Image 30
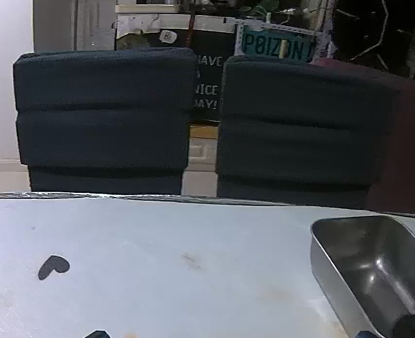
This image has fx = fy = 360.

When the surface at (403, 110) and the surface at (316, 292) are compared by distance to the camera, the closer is the surface at (316, 292).
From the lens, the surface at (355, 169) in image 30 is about 0.76 meters away.
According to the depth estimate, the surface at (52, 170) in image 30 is 0.77 meters from the camera.
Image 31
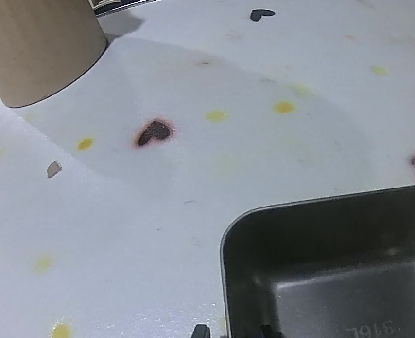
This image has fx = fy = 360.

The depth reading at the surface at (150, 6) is 0.45 meters.
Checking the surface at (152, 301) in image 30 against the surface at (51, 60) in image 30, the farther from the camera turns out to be the surface at (51, 60) in image 30.
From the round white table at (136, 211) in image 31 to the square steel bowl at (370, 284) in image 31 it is 0.15 meters.
